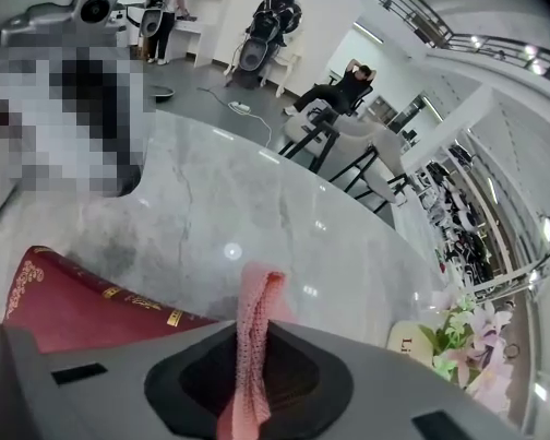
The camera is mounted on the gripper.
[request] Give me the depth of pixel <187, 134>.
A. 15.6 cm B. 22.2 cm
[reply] B
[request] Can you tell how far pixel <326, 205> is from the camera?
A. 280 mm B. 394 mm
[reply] A
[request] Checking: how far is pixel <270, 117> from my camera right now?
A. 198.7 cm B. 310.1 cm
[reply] A
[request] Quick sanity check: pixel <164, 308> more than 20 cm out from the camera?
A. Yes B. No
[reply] B
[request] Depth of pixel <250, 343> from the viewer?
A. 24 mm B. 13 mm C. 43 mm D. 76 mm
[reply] D
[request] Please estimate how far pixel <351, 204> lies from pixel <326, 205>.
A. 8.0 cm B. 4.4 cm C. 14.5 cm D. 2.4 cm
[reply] A
